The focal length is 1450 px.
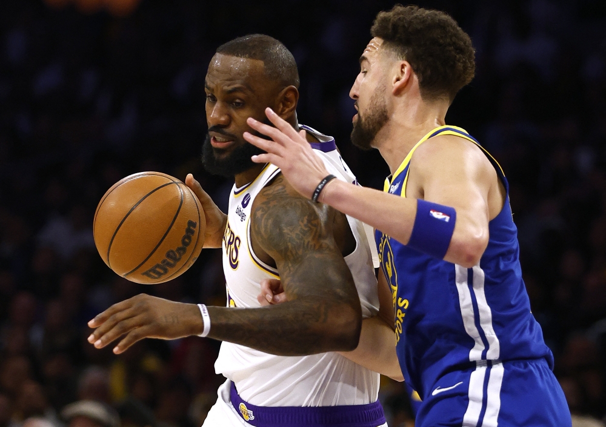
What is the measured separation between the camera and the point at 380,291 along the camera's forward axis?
6352 mm

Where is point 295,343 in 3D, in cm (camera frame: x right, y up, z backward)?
(-3, -43, -483)

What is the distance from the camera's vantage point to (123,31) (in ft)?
63.0

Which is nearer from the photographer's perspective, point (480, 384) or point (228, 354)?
point (480, 384)

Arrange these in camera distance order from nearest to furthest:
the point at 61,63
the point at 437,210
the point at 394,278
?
1. the point at 437,210
2. the point at 394,278
3. the point at 61,63

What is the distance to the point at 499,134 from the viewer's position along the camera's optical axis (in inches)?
558

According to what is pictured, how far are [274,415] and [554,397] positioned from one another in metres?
1.25

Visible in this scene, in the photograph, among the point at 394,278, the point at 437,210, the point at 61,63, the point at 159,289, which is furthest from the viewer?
the point at 61,63

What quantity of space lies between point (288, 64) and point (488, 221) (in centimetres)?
178

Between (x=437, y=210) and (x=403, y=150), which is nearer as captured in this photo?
(x=437, y=210)

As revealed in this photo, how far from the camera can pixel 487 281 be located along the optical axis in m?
5.06

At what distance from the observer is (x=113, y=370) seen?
12930 millimetres

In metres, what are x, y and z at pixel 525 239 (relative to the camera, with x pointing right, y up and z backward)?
(1.97, -0.23, -12.84)

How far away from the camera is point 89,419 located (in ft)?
31.4

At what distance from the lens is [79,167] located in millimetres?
16781

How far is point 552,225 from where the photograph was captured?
12672 mm

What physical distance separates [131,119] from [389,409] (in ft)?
25.3

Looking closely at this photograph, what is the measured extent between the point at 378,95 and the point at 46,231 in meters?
10.8

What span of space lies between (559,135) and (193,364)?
4098 mm

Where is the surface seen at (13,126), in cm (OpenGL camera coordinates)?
(-363, 109, -1819)

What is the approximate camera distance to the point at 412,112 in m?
5.81

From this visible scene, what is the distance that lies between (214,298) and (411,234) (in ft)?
30.6

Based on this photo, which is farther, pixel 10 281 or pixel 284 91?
pixel 10 281
